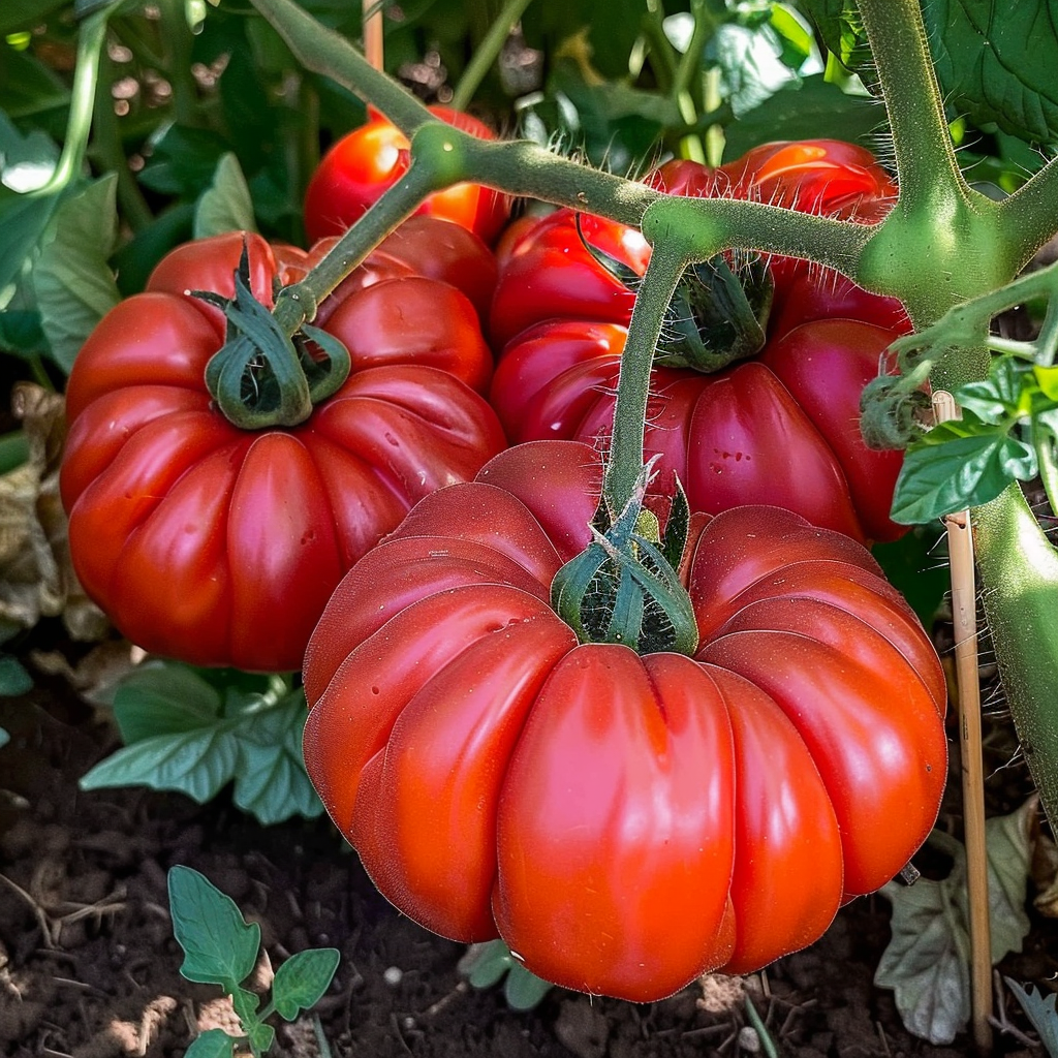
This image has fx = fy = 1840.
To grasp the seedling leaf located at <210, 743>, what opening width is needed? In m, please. about 0.030 meters
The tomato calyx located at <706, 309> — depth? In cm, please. about 39.2 centimeters
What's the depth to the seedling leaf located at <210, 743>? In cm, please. about 42.1 centimeters
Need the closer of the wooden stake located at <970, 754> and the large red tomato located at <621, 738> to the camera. the large red tomato
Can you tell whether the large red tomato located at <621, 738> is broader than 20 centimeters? no
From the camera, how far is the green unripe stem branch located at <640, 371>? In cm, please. about 33.6 centimeters
